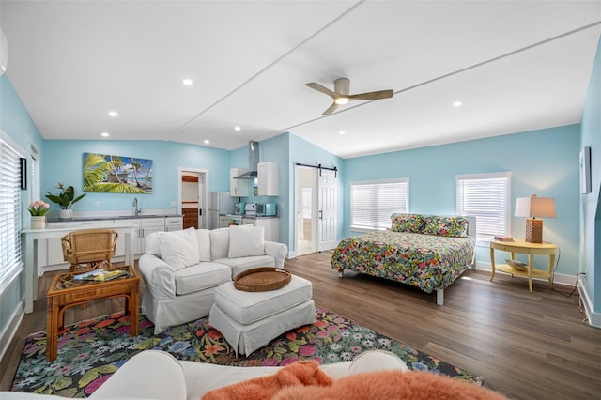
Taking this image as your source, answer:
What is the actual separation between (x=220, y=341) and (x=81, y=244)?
225 centimetres

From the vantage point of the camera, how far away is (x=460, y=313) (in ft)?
9.27

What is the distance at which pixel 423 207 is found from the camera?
17.4 ft

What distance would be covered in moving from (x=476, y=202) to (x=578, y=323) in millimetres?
2445

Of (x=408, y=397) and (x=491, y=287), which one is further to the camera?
(x=491, y=287)

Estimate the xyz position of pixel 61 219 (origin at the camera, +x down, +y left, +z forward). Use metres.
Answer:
(0.35, 4.35, 4.50)

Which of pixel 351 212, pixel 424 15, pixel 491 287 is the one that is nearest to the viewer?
pixel 424 15

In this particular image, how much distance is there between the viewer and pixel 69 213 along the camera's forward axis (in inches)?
181

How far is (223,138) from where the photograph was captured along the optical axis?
578 centimetres

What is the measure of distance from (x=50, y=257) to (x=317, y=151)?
548 centimetres

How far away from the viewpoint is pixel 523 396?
5.39 ft

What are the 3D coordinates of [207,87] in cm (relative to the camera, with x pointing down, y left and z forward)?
(-146, 122, 322)

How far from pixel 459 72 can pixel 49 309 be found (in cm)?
441

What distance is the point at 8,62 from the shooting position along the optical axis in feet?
7.32

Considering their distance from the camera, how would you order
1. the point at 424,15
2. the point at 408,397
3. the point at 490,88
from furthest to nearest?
the point at 490,88, the point at 424,15, the point at 408,397

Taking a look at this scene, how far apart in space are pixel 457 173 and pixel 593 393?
3.84 metres

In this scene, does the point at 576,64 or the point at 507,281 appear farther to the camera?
the point at 507,281

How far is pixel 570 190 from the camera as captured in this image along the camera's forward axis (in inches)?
148

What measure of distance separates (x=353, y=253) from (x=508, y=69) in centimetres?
294

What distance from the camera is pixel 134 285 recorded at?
2.28 m

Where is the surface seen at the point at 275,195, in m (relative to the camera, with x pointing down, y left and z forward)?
(-0.10, 0.56, 5.59)

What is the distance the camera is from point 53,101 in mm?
3141
